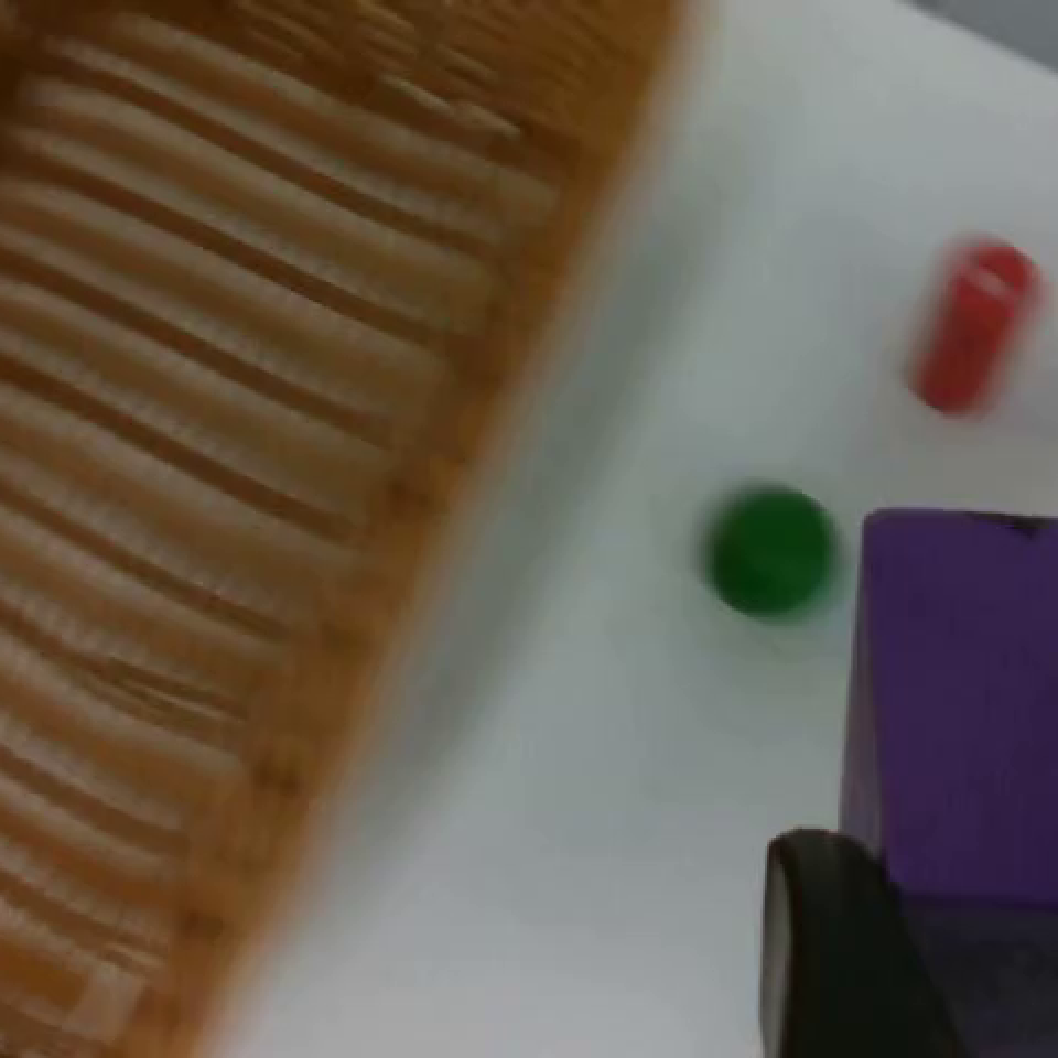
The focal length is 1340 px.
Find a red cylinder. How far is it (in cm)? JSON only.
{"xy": [973, 325], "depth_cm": 43.2}
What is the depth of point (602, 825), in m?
0.430
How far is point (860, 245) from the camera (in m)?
0.504
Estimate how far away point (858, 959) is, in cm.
9.2
